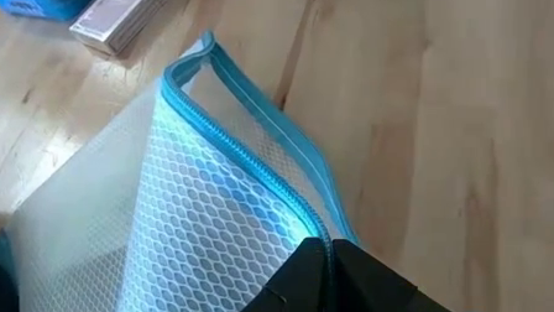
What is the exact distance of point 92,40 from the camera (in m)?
0.402

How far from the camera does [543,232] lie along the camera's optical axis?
0.187 meters

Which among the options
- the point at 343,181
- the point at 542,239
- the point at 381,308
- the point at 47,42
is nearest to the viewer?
the point at 381,308

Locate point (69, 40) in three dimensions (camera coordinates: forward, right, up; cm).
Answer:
(45.1, -22.5, 12.5)

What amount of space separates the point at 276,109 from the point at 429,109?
0.097 m

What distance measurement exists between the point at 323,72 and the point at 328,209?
11.5 cm

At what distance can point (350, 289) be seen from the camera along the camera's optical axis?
0.078 metres

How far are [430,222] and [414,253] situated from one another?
0.064 feet

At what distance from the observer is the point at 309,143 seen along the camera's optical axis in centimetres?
25.9

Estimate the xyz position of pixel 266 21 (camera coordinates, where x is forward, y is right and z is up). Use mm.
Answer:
(349, -9, 113)

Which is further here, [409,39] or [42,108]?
[42,108]

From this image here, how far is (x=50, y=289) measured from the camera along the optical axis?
262 millimetres

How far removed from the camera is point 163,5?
0.421 metres

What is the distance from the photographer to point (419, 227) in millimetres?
209

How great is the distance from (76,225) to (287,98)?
0.578 ft

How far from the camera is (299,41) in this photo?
32.1 centimetres

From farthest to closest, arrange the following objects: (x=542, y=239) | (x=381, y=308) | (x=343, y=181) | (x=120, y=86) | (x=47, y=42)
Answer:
(x=47, y=42), (x=120, y=86), (x=343, y=181), (x=542, y=239), (x=381, y=308)

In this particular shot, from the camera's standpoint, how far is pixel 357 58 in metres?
0.290

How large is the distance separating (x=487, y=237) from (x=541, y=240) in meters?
0.023

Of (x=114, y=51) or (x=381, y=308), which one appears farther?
(x=114, y=51)

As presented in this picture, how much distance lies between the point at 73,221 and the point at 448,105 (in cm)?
26.7

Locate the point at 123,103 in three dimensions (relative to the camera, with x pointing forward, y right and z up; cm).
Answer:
(35.8, -13.4, 4.5)

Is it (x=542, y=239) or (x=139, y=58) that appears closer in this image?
(x=542, y=239)
